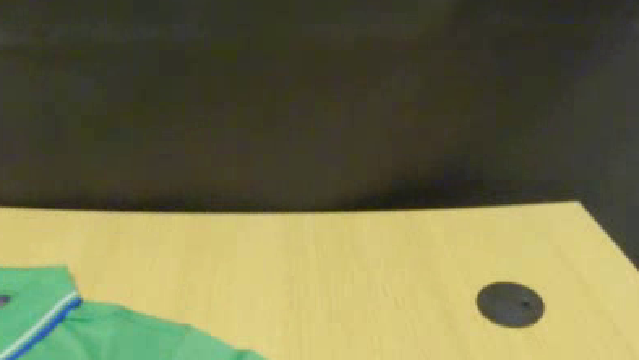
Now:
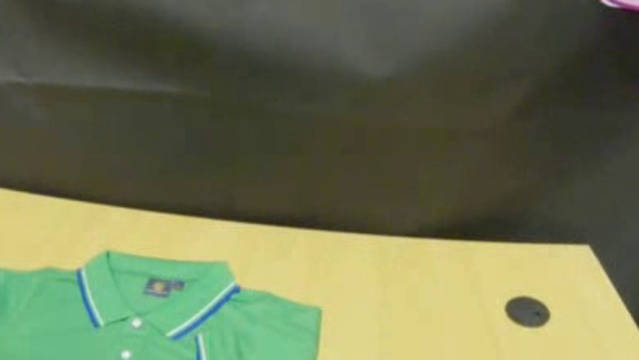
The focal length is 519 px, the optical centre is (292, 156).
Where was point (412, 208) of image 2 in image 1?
[327, 170]
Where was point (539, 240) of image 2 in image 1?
[510, 201]
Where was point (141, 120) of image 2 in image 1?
out of view
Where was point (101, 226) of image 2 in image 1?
out of view
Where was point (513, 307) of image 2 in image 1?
[488, 299]
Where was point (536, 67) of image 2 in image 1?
out of view
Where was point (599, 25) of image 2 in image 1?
out of view
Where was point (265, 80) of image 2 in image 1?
[92, 8]
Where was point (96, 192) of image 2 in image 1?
out of view
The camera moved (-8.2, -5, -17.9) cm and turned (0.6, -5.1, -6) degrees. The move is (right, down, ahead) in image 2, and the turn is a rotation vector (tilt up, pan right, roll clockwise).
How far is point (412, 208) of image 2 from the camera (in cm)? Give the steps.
Match in image 1: (327, 170)
Lens distortion: too large to triangulate
Depth by eye: about 64.7 cm
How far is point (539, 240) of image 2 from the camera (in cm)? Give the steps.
Match in image 1: (510, 201)
Lens distortion: too large to triangulate
Depth by eye: about 65.4 cm
